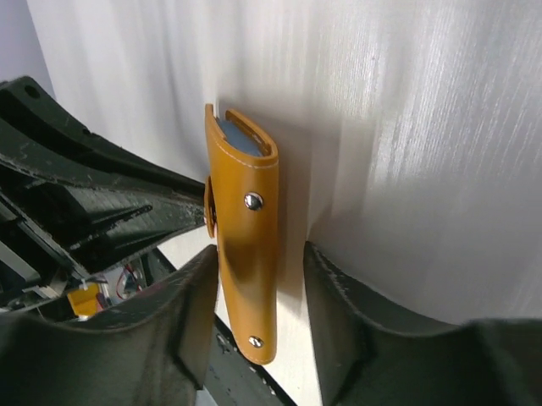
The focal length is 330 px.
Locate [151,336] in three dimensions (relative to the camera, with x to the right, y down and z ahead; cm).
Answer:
(-2.2, 2.4, 6.2)

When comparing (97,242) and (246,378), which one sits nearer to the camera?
(97,242)

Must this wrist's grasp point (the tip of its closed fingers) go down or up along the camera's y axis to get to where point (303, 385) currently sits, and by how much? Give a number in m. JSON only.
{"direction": "down", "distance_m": 0.087}

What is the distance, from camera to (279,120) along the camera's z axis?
0.14 metres

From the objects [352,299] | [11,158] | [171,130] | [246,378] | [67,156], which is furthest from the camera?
[246,378]

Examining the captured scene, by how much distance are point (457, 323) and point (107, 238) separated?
0.577 ft

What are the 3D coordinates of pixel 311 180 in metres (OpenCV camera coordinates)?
(0.016, -0.010, 0.136)

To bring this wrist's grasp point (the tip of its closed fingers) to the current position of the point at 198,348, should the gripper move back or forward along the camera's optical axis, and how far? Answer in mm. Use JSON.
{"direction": "back", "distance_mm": 44}

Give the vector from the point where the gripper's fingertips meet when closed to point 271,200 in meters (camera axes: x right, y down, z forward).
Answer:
(0.004, -0.022, -0.031)

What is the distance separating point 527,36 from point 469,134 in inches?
0.91

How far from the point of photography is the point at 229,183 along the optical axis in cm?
11.6

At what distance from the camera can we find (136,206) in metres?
0.18

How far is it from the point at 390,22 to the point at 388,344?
0.276ft

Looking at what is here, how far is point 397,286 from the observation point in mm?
118

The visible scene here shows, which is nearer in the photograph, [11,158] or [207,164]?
[11,158]

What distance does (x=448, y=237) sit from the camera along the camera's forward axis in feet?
0.32

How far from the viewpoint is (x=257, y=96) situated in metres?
0.15

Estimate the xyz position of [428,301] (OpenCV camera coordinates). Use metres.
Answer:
(0.053, 0.032, 0.110)

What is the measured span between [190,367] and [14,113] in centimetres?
15.3

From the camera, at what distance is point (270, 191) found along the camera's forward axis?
0.381ft

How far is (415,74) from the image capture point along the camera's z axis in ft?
0.30

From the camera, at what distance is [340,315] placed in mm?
86

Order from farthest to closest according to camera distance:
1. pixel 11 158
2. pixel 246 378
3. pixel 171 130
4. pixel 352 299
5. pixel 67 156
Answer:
1. pixel 246 378
2. pixel 171 130
3. pixel 67 156
4. pixel 11 158
5. pixel 352 299

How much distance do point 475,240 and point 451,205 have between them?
0.01m

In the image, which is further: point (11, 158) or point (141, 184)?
point (141, 184)

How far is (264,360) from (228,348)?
0.387ft

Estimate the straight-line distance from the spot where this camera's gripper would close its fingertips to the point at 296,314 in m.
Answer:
0.05
